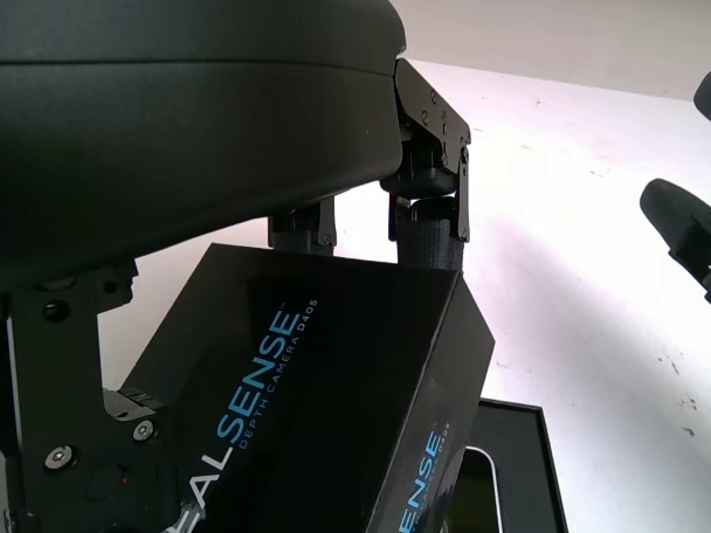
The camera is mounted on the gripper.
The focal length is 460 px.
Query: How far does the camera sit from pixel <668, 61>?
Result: 0.393 m
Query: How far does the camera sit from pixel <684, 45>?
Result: 0.385 m
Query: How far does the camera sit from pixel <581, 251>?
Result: 0.263 m
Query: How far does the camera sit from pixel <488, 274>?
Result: 0.244 m
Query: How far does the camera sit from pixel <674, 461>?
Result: 0.191 m
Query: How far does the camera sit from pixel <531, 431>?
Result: 0.178 m
